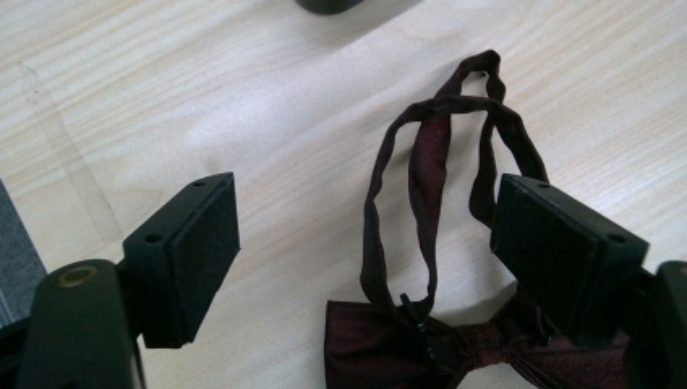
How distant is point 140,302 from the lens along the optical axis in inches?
2.75

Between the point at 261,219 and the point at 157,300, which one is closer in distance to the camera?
the point at 157,300

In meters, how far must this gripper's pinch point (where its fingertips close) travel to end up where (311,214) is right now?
0.043

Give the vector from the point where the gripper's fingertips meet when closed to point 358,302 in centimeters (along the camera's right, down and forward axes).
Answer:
(-0.3, 3.7, 3.3)

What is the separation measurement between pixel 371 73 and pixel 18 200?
0.533 ft

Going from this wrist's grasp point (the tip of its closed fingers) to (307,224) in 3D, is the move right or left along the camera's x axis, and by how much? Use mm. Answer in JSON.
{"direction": "left", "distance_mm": 25}

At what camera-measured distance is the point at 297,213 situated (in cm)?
15.0

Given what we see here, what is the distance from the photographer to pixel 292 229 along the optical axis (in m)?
0.149

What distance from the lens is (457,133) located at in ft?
0.496

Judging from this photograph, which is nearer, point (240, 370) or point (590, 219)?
point (590, 219)

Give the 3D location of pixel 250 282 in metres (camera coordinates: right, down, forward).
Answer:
(-0.039, 0.037, 0.148)

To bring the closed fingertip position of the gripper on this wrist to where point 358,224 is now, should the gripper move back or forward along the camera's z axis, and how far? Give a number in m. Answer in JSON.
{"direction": "forward", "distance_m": 0.036}

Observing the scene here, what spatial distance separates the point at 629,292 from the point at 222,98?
5.92 inches

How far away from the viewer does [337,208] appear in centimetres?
15.0

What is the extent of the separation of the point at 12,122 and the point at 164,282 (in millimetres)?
146

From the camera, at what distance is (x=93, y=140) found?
0.152m

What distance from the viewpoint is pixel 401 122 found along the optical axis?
0.127 meters

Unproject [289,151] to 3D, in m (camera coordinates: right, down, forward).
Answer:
(-0.023, -0.019, 0.151)

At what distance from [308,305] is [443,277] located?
2.27 inches

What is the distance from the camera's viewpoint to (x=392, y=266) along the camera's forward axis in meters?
0.149

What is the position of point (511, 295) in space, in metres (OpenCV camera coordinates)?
(0.071, 0.043, 0.147)

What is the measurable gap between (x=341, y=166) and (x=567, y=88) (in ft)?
0.343

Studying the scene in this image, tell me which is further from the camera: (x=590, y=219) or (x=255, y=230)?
(x=255, y=230)

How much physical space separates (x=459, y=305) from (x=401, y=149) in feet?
0.230

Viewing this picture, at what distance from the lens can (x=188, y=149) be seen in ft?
0.496
